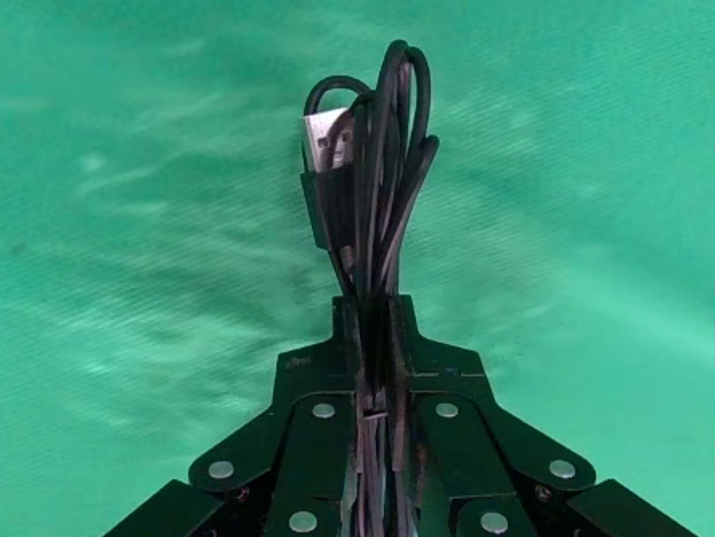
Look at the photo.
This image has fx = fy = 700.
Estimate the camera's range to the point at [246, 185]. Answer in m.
I'd say 0.175 m.
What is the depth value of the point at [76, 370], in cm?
Maybe 17.0 cm.
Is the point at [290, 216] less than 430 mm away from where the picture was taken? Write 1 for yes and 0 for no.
1
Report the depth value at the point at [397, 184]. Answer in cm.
Roughly 14.9 cm.
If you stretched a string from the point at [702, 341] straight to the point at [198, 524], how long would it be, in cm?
That's roughly 18.6 cm.
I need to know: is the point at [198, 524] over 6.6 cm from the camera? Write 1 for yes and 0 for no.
1
